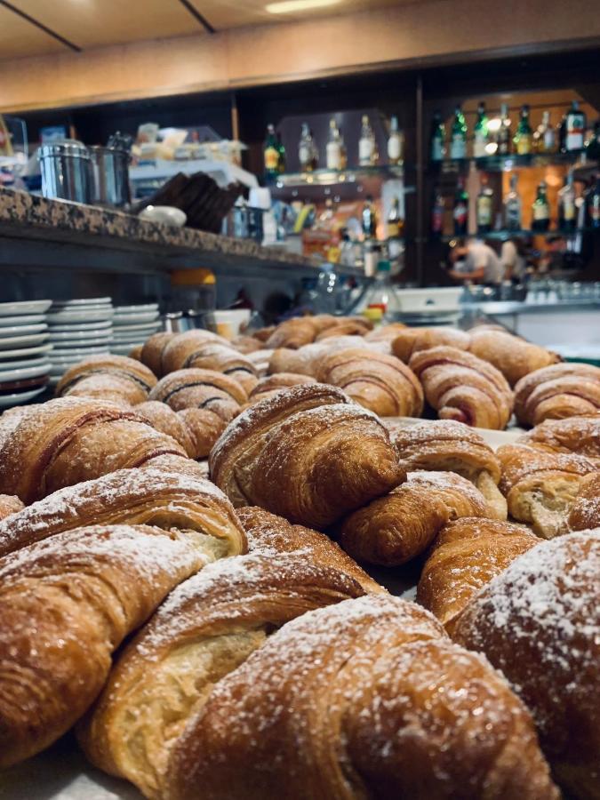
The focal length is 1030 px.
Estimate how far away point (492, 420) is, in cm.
228.6
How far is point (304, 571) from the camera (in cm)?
171.0
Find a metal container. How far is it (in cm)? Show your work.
Pixel: (66, 171)
Opposite edges: (55, 142), (77, 202)
Apparent size = sqrt((77 - 55)^2 + (202 - 142)^2) = 64 px
Real size: about 17.2 cm
Depth = focal length * real size / apparent size = 1030 * 17.2 / 64 = 276.8 cm
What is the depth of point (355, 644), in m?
1.650
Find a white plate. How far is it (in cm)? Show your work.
Pixel: (80, 316)
Opposite edges: (46, 318), (112, 313)
Apparent size = sqrt((112 - 46)^2 + (318 - 313)^2) = 66 px
Real size: about 16.0 cm
Depth = focal length * real size / apparent size = 1030 * 16.0 / 66 = 249.7 cm
